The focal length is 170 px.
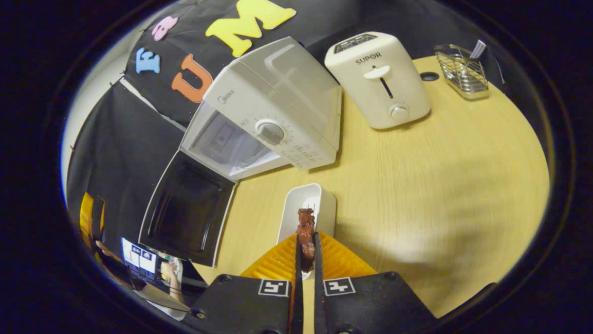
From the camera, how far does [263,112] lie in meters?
0.198

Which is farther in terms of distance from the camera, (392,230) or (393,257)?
(392,230)

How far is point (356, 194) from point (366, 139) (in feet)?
0.389

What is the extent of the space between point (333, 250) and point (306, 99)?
232 millimetres

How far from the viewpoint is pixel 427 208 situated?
14.0cm

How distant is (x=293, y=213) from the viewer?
0.242m

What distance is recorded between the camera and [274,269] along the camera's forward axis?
81 millimetres

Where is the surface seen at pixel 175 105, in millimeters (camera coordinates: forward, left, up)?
(760, 766, 445)

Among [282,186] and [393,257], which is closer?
[393,257]

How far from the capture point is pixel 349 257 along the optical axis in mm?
91

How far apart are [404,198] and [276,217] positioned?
0.778ft

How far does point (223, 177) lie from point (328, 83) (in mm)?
443

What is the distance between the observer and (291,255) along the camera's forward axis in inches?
3.96

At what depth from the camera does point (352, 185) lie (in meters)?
0.240

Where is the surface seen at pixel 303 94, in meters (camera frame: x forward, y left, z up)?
(0.237, -0.011, 0.130)

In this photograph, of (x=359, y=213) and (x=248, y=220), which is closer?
(x=359, y=213)

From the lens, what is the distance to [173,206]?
36.1cm

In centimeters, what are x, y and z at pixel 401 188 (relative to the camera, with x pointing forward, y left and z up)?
(18.1, -13.6, -3.2)

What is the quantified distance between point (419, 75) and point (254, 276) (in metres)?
0.299

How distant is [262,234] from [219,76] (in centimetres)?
32.7

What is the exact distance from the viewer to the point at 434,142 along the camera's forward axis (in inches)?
6.75

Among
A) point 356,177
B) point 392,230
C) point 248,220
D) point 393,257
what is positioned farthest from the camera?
point 248,220

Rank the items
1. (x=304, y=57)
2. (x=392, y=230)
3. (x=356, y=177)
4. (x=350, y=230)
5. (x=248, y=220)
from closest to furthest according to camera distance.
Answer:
(x=392, y=230) → (x=350, y=230) → (x=356, y=177) → (x=304, y=57) → (x=248, y=220)
